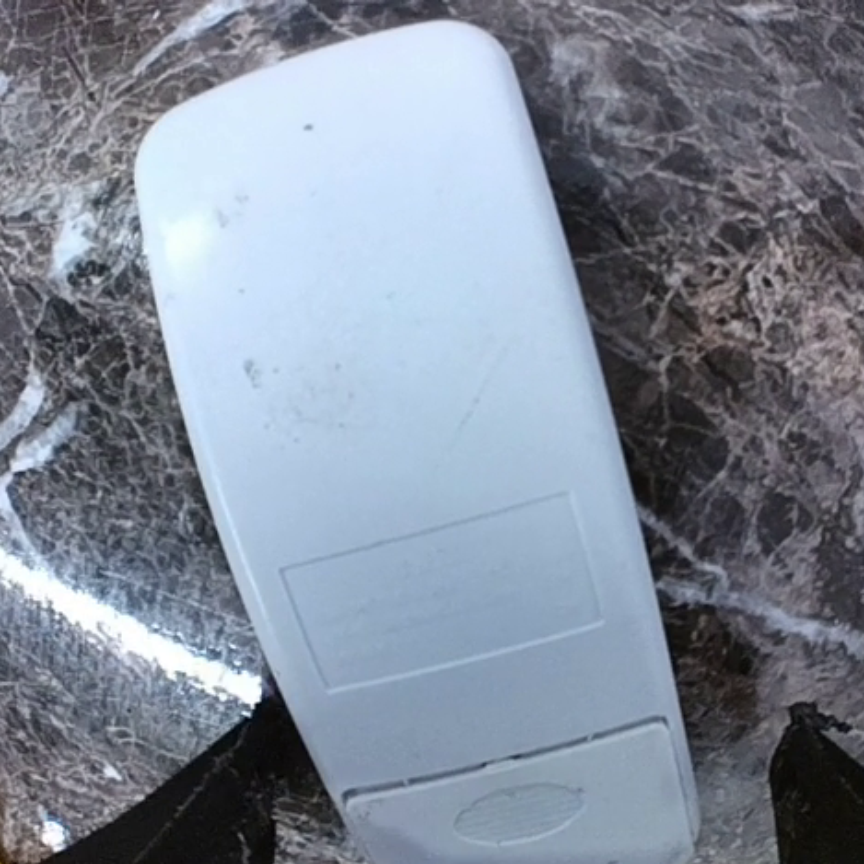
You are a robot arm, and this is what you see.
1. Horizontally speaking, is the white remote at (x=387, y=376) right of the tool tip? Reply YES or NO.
NO
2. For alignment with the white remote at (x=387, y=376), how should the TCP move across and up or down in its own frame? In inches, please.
It's 0.6 in left and 2.5 in up in the gripper's frame.
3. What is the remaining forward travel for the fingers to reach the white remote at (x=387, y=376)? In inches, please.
The white remote at (x=387, y=376) is 0.3 in ahead.
